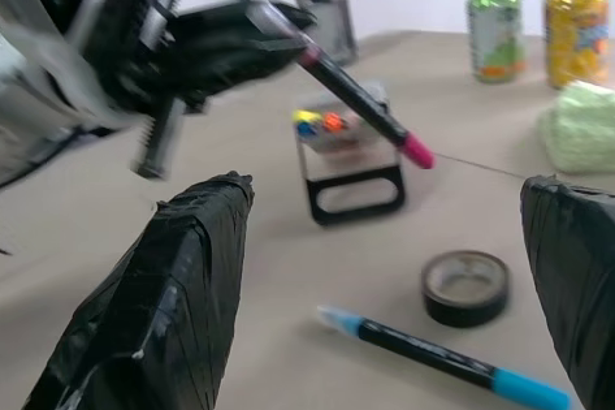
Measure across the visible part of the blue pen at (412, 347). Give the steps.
Actual span ≈ 14.3 cm
Edge pixels: (318, 312), (569, 407)
Apparent span = √((569 − 318)² + (407 − 312)²) = 268 px
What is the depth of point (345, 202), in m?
0.418
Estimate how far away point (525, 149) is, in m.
0.447
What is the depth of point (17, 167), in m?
0.281
